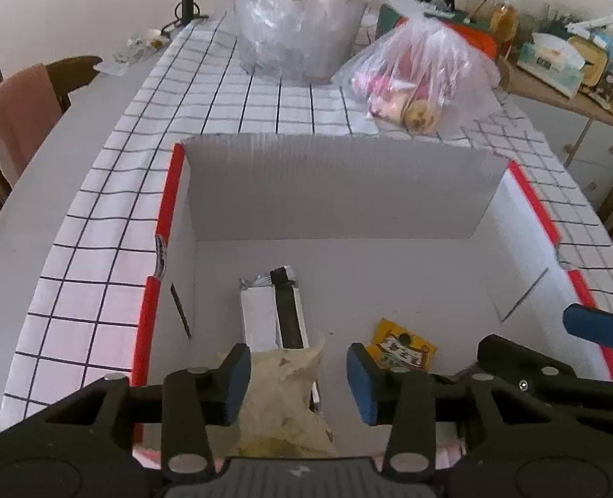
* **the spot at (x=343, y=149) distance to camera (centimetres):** 27.3
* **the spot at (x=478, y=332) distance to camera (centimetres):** 29.5
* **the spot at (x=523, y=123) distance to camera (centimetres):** 56.7
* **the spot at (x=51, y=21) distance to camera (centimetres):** 67.5
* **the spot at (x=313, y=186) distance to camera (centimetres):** 29.6
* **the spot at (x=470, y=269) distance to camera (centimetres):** 33.9
